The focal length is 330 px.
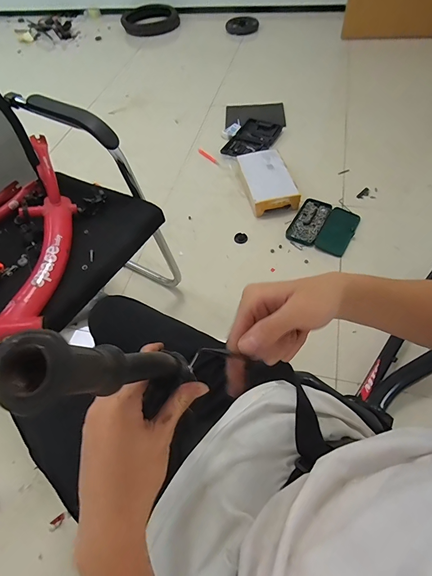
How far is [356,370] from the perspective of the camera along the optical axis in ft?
3.336

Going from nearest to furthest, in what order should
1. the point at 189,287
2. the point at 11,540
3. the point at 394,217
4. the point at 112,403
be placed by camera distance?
1. the point at 112,403
2. the point at 11,540
3. the point at 189,287
4. the point at 394,217

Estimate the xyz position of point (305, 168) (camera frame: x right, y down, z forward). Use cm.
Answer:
(43.1, -57.6, 161.3)

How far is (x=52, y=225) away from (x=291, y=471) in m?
0.726

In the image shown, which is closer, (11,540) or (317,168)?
(11,540)

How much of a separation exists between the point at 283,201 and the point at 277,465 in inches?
46.78

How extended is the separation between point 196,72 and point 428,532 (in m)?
2.491

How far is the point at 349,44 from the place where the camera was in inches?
80.84

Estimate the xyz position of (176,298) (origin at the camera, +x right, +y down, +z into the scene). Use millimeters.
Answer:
(-148, 40, 1260)

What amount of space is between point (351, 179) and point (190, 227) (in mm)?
777

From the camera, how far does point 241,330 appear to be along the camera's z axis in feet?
0.931

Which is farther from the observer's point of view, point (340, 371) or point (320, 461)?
point (340, 371)

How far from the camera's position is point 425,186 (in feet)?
4.963

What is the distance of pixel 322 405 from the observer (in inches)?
17.14

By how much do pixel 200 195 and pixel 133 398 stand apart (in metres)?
1.385

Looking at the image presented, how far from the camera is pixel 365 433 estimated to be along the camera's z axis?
414mm

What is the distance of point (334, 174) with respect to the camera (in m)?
1.568

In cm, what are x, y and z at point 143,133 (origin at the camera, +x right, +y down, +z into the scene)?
(-39.3, -84.1, 181.9)

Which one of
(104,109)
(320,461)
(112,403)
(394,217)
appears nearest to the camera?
(112,403)

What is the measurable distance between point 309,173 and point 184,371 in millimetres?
1492

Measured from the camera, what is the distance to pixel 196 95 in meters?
2.142

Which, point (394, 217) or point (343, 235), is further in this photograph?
point (394, 217)

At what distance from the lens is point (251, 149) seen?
171.6 centimetres
